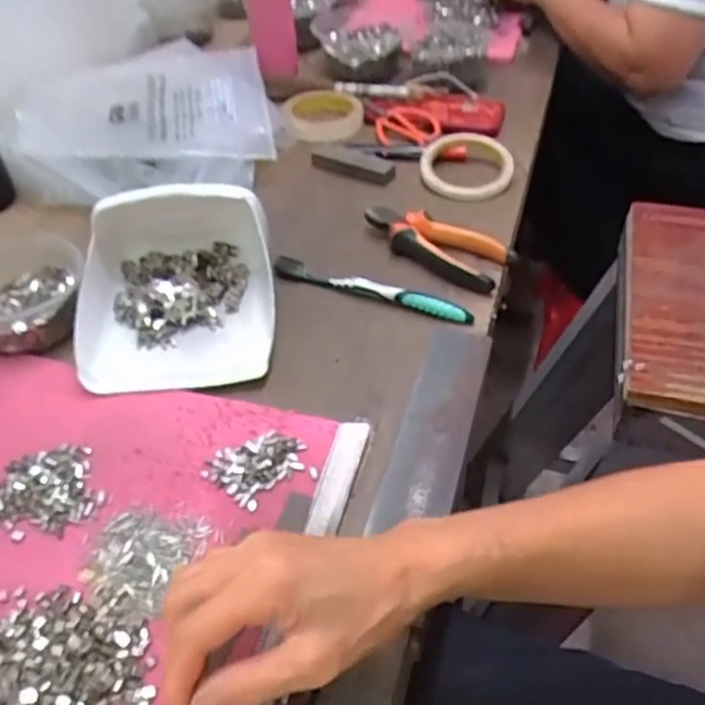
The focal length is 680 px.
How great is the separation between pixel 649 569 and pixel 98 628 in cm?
29.8

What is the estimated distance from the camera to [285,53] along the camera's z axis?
946mm

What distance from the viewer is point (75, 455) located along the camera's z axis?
0.46m

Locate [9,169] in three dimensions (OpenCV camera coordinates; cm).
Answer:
(-36.1, -19.3, 71.3)

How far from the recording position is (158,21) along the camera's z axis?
102.9cm

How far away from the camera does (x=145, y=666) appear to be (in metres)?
0.36

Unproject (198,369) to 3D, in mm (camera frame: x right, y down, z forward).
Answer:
(-120, 13, 531)

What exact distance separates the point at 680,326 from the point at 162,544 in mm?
477

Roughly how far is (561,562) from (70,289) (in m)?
0.42

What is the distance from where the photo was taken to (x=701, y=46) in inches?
37.77

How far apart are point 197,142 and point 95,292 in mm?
267

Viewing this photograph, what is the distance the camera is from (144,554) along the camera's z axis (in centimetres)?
41.0

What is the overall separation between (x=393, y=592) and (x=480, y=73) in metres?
0.79

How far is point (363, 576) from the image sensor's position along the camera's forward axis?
30.6 cm

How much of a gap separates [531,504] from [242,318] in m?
0.30

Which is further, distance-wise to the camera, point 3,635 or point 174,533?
point 174,533

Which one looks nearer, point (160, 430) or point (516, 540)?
point (516, 540)

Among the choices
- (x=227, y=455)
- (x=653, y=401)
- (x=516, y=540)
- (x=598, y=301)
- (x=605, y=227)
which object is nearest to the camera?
(x=516, y=540)

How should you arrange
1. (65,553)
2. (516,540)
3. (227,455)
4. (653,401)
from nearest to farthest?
(516,540) < (65,553) < (227,455) < (653,401)

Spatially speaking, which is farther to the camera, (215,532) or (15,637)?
(215,532)

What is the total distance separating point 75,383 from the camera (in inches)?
19.96

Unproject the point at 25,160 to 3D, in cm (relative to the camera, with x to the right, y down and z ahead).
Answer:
(-33.4, -19.6, 69.0)

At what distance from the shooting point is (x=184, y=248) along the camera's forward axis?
0.62 m
